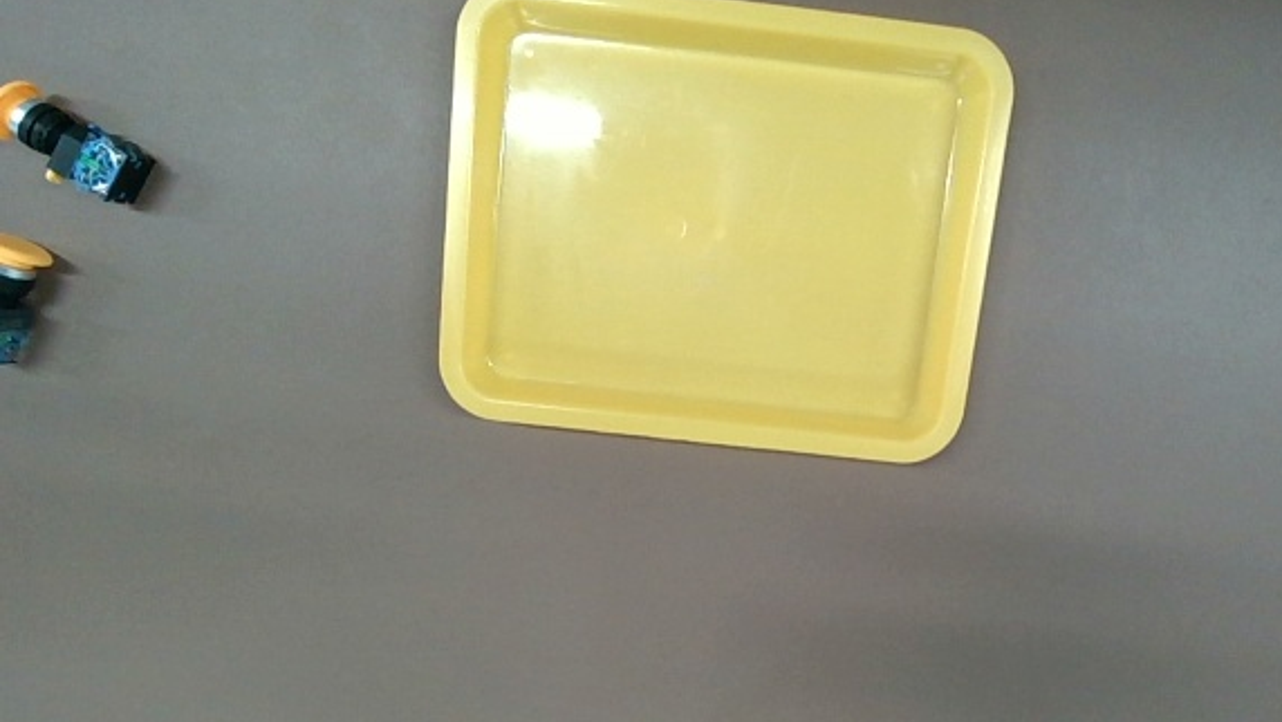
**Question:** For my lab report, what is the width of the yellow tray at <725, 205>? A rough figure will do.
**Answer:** around 34 cm

